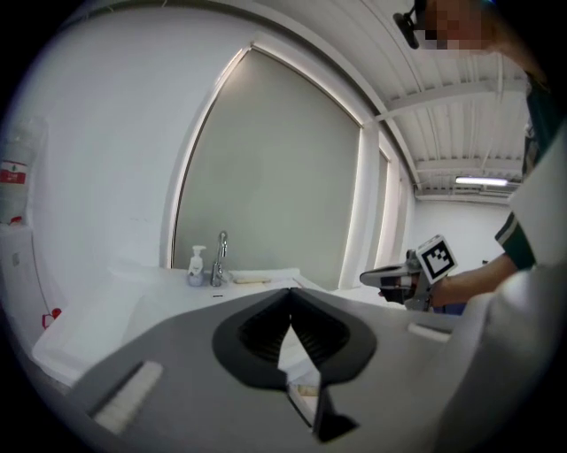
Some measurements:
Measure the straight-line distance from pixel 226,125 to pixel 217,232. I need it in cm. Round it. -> 64
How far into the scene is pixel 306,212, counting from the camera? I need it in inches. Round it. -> 41
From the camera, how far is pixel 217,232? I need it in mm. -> 696
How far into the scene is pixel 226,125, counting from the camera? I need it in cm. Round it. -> 65
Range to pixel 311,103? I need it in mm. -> 954
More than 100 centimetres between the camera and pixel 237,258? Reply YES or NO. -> NO
